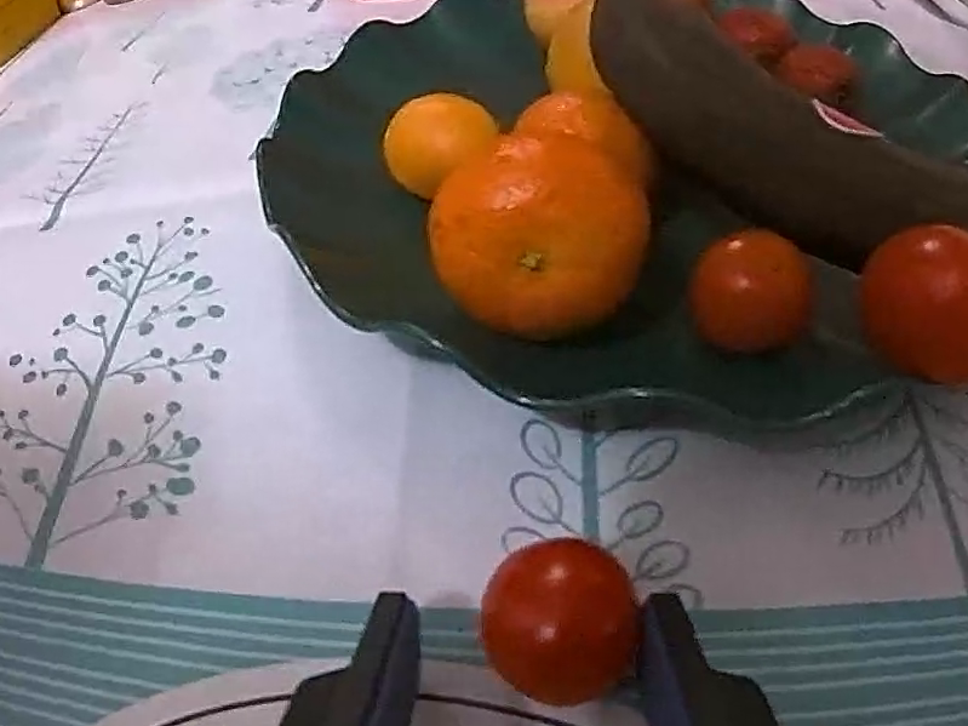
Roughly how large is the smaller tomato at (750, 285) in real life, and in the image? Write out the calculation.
Actual size ≈ 2.6 cm
Edge pixels: (750, 230), (750, 353)
Apparent size = 353 - 230 = 123 px
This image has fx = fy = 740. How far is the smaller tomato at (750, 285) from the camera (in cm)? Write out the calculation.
Depth = focal length · actual size / apparent size = 740 · 2.6 / 123 = 15.6 cm
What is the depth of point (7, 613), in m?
0.135
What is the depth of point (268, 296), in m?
0.194
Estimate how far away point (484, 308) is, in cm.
15.1
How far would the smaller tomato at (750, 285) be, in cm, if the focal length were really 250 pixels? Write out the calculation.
Depth = focal length · actual size / apparent size = 250 · 2.6 / 123 = 5.3 cm
